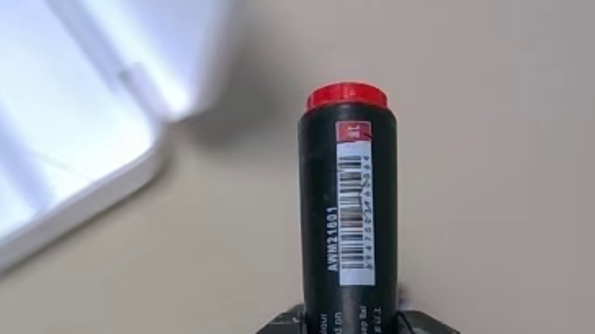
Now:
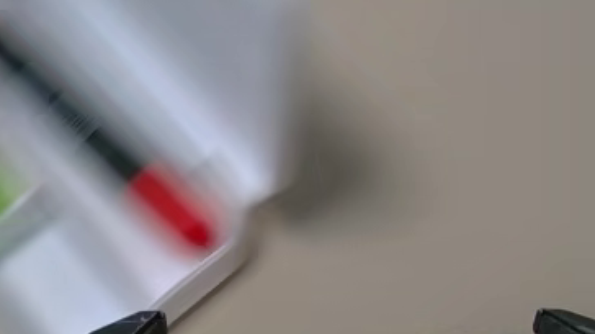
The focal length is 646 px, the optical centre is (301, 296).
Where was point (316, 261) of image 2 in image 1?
[223, 185]
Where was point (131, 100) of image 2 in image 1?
out of view
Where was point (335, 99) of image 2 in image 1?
[258, 34]
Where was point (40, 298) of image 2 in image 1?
out of view
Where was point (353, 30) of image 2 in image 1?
out of view
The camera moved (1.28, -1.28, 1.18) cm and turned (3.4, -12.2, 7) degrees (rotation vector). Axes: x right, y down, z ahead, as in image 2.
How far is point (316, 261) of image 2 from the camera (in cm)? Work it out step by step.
Same point in image 1: (223, 185)
Lens distortion: small
Without the rotation = (223, 185) rotated by (-3.4, 12.2, -7) degrees = (350, 226)
Disparity in y = 226 - 261 = -35 px
Pixels from centre = 226 - 296 = -70 px
Depth = (focal length * move down - pixels from centre * move ahead) / disparity = (646 * (-1.28) - (-70) * 1.18) / (-35) = (-826.88 - (-82.6)) / (-35) = -744.28 / (-35) = 21.3 cm
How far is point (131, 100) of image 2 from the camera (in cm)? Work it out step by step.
Same point in image 1: out of view, so can't triangulate
Estimated depth ~ 23.3 cm
